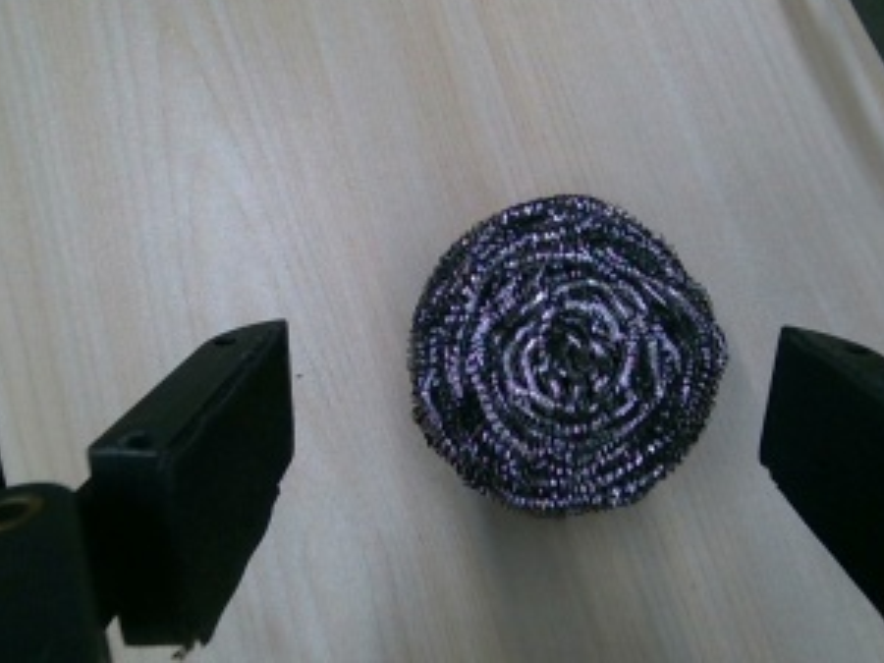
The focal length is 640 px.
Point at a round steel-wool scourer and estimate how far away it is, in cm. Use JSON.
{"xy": [567, 343], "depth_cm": 11.1}
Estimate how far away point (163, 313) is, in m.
0.158
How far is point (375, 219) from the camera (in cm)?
15.7
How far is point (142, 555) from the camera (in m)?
0.066
